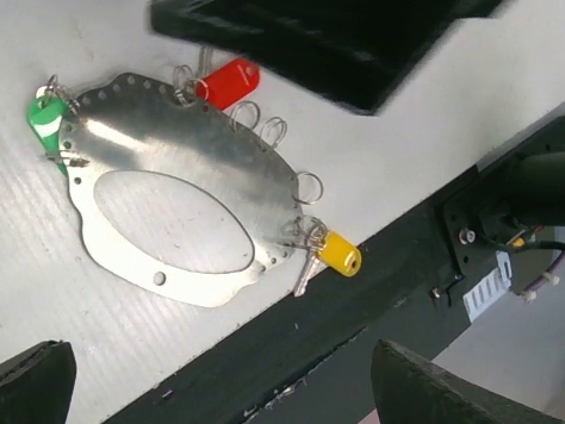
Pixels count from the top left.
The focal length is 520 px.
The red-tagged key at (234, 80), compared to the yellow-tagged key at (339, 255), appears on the left side in the image.
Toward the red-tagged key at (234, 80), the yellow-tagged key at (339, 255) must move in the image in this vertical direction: up.
